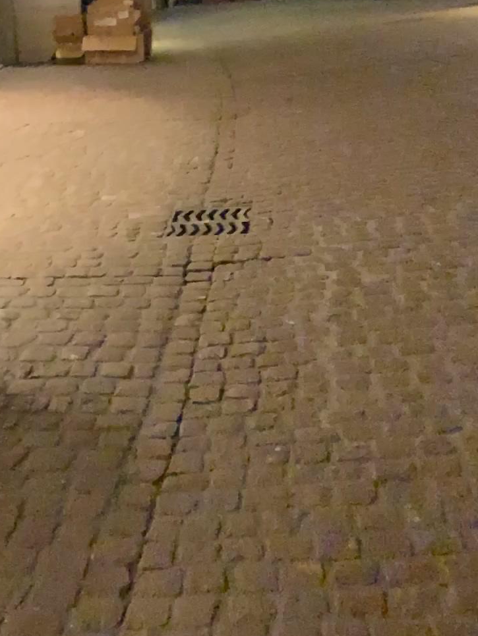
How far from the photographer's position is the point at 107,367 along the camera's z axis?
3.20m

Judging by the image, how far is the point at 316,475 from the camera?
2529 mm

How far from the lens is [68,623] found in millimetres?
2082

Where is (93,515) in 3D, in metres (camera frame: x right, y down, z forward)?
(-0.34, 0.46, 2.45)

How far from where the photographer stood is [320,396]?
9.60 ft

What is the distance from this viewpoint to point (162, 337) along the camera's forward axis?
11.1 feet

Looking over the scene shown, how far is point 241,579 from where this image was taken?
217 cm

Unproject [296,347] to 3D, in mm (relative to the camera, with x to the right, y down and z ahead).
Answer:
(174, 89, 3254)

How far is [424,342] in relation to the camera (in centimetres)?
319

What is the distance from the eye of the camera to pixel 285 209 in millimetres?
4663

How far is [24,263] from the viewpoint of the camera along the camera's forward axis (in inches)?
162

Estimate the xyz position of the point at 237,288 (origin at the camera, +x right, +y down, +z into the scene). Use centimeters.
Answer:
(-1, -11, 377)
